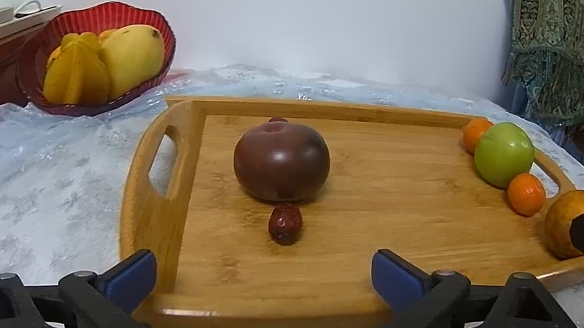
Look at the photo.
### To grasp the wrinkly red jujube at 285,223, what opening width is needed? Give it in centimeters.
2.1 centimeters

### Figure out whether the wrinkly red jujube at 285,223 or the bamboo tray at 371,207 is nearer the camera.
the wrinkly red jujube

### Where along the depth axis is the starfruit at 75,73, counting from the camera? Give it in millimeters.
332 millimeters

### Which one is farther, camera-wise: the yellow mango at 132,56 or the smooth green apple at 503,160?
the yellow mango

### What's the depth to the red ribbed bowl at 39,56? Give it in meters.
0.393 meters

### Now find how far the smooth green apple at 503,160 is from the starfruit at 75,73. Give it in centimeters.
42.6 centimeters

